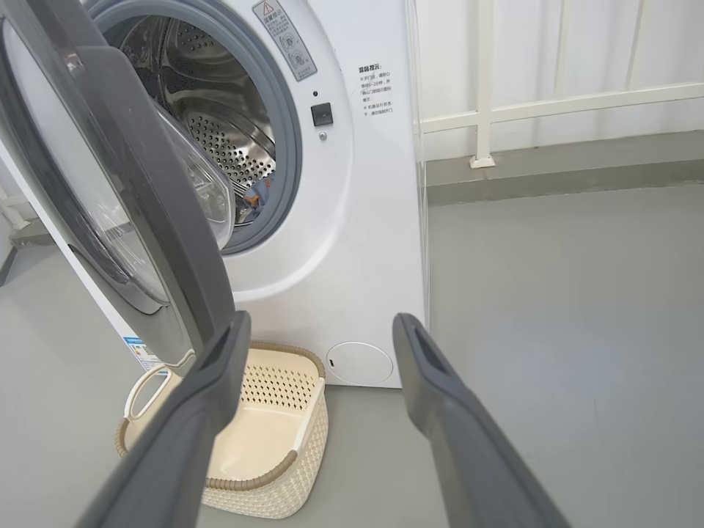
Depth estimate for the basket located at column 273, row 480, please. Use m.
0.372m.
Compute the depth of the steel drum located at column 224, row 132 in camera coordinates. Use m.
0.745m.
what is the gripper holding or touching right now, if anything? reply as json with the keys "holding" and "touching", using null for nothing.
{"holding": null, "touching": null}
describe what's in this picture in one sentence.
a gripper reaches toward a white front-loading washing machine with its door open, with a cream laundry basket on the grey floor in front of it and a white railing behind.
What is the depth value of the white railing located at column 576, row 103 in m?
1.107m.
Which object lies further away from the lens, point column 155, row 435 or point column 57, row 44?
Point column 57, row 44.
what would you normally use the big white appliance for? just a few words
washing clothes
